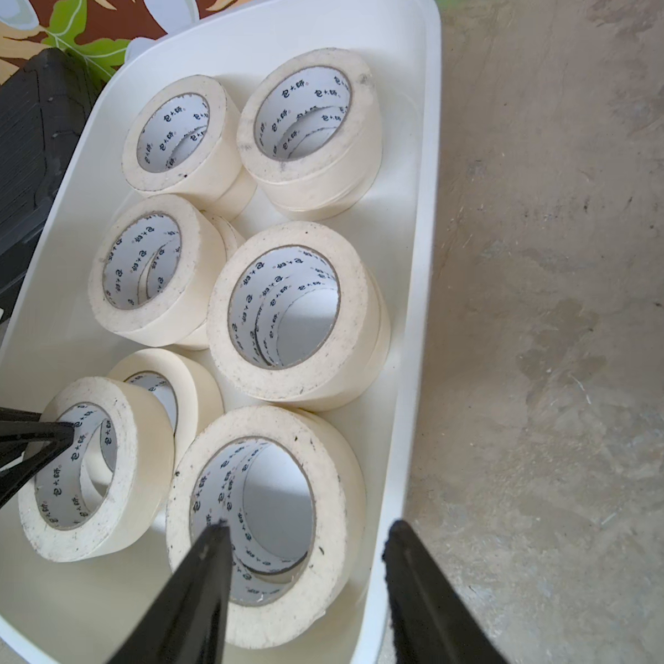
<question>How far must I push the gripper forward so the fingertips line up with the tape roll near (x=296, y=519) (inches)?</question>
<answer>~4.9 inches.</answer>
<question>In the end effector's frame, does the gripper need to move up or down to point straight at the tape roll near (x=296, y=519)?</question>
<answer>Down.</answer>
